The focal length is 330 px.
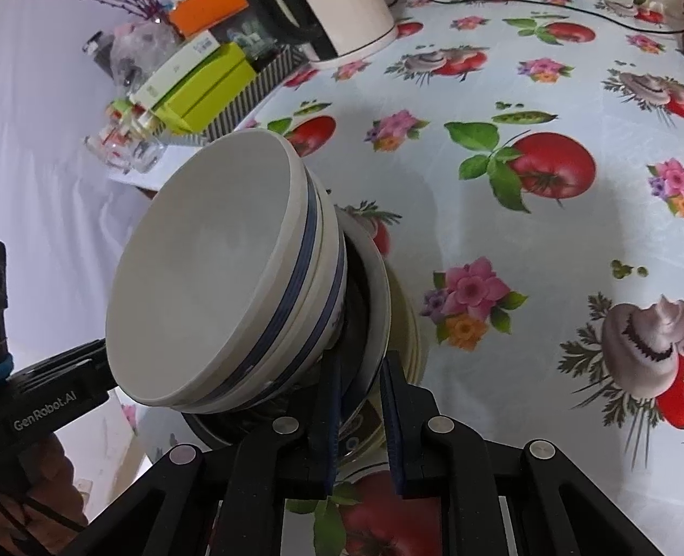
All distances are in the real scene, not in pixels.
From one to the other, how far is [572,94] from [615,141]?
68 mm

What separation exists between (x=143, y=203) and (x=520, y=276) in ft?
3.789

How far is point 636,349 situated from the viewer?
0.122 metres

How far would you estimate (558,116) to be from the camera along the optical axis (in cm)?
20.4

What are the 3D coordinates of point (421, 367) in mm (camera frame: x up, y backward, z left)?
(-50, -178, -44)

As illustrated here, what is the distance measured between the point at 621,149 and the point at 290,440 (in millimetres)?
273

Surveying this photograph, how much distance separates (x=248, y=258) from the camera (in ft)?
0.500

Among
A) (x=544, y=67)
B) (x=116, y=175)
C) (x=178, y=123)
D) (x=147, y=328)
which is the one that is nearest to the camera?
(x=147, y=328)

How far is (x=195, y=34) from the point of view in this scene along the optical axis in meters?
0.508

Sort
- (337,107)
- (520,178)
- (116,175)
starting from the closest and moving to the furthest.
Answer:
(520,178)
(337,107)
(116,175)

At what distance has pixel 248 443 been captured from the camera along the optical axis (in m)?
0.070

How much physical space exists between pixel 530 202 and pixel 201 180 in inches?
7.71

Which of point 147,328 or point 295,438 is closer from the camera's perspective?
point 295,438

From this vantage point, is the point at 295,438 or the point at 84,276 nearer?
the point at 295,438

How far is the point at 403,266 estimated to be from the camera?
213mm

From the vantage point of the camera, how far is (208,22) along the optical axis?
466 millimetres

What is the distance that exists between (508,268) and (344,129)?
22.0cm

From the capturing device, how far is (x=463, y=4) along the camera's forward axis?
0.368 metres

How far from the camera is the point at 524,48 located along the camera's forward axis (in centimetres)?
25.9

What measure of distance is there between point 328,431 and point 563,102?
0.297m

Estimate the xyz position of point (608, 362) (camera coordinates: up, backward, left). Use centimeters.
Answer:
(-4.5, -12.8, -13.8)

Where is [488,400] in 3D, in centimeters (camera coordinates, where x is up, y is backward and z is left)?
(-6.4, -15.3, -7.6)

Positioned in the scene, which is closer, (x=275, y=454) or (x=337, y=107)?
(x=275, y=454)
